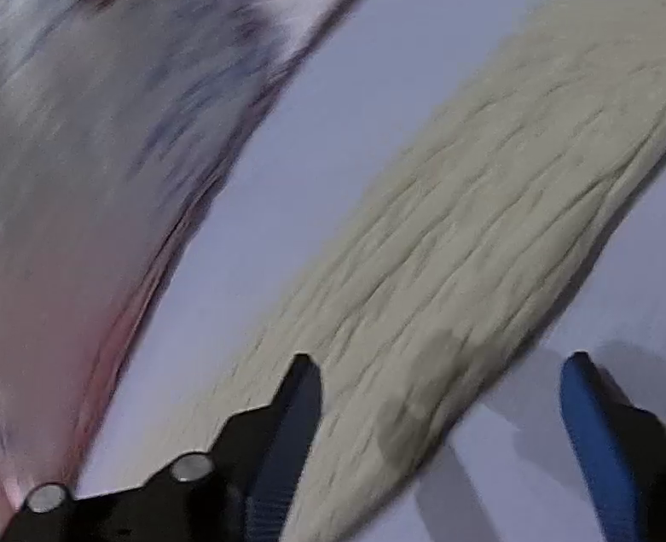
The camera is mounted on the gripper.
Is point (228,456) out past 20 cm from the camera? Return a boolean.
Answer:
False
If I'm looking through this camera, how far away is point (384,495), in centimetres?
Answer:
About 15.1 cm.
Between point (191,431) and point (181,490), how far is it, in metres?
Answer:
About 0.177 m.
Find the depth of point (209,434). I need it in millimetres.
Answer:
About 231 mm.
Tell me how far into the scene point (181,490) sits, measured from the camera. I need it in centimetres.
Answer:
About 7.7 cm.
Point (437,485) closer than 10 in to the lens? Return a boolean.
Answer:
True
